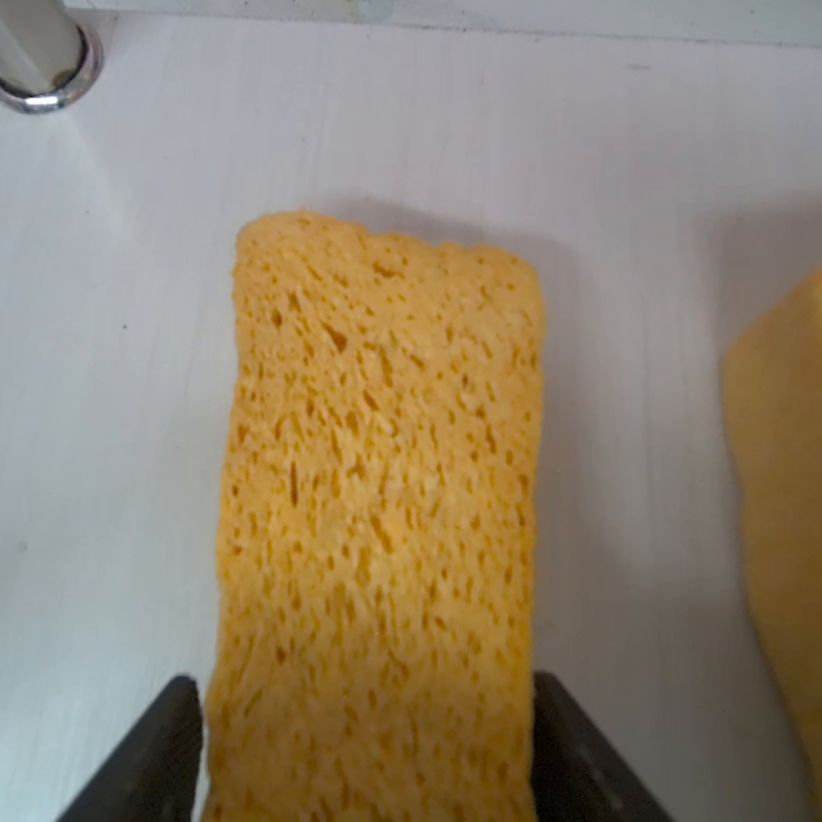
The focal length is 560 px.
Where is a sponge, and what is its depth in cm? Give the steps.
Position in the image: (368, 708)
Edge pixels: (219, 534), (535, 536)
Apparent size = √((535 − 219)² + (536 − 534)²) = 316 px
True size ≈ 4.8 cm
Depth = focal length × true size / apparent size = 560 × 4.8 / 316 = 8.5 cm
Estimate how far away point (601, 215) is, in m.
0.135
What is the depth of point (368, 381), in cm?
9.2
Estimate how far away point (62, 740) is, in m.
0.106
